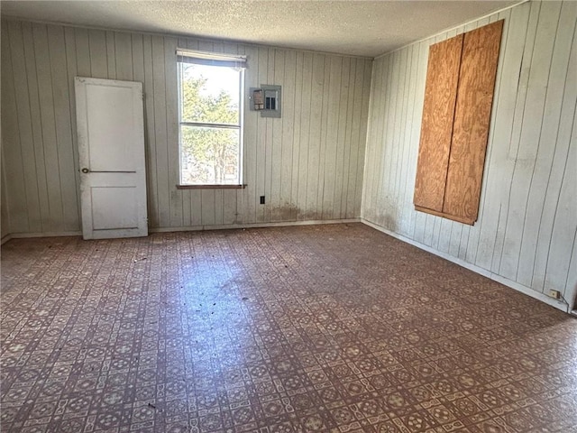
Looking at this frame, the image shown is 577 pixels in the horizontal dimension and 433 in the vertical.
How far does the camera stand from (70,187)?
4.50 m

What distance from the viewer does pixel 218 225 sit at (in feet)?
17.0

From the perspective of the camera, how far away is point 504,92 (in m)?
3.35

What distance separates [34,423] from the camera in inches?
62.2

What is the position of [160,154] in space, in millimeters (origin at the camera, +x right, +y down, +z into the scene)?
(-1741, -837, 4742)

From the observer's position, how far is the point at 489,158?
3.53 m

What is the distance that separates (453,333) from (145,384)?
6.63 ft

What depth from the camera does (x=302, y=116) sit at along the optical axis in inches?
208

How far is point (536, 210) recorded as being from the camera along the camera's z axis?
3.09 m

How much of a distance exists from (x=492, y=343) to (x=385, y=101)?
3848 mm

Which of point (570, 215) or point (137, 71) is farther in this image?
point (137, 71)

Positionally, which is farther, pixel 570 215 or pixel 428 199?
pixel 428 199

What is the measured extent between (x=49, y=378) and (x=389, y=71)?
5.18 m

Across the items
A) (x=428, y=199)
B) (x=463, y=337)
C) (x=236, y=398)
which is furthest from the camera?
(x=428, y=199)

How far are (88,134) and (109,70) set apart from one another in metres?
0.84

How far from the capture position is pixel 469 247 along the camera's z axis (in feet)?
12.5

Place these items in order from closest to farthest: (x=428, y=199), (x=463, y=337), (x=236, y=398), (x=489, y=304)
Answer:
(x=236, y=398)
(x=463, y=337)
(x=489, y=304)
(x=428, y=199)

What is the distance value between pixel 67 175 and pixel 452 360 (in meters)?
4.69

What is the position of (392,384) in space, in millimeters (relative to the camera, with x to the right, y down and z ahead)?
(569, 919, 1912)

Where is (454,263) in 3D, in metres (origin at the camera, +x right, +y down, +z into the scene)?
(1.87, 0.53, 3.94)

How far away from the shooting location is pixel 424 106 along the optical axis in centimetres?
438

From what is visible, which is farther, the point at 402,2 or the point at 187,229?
the point at 187,229

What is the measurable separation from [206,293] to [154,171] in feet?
7.96
